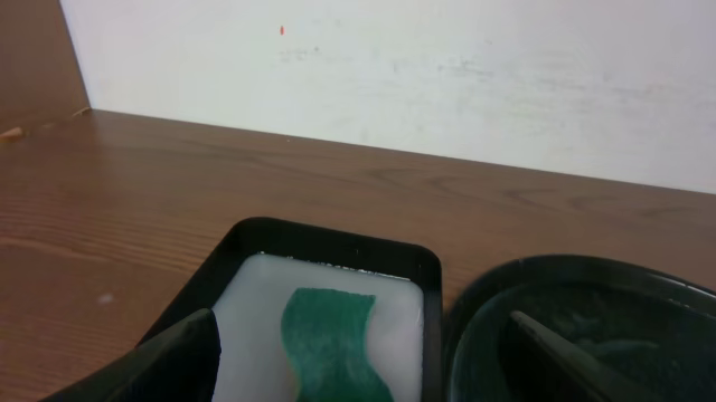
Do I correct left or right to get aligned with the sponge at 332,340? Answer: Left
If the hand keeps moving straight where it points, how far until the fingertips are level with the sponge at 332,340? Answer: Approx. 10.8cm
